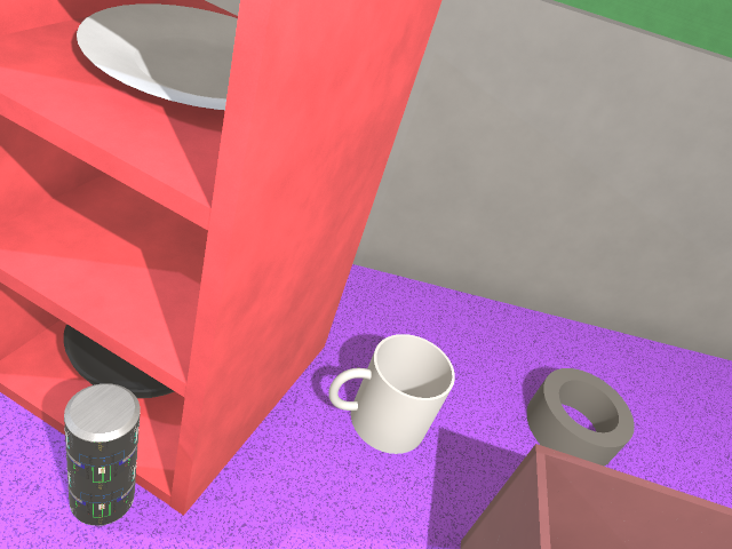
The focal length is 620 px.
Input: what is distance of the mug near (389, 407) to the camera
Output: As far as I can tell, the mug near (389, 407) is 24.7 in from the camera.
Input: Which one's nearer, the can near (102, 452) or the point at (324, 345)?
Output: For the can near (102, 452) versus the point at (324, 345), closer to the camera is the can near (102, 452).
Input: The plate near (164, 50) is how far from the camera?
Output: Along the camera's viewing axis, the plate near (164, 50) is 18.9 in out.
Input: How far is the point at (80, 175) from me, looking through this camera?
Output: As far as I can tell, the point at (80, 175) is 22.9 in from the camera.
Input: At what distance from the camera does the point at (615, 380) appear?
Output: The camera's distance to the point at (615, 380) comes out to 34.0 in.
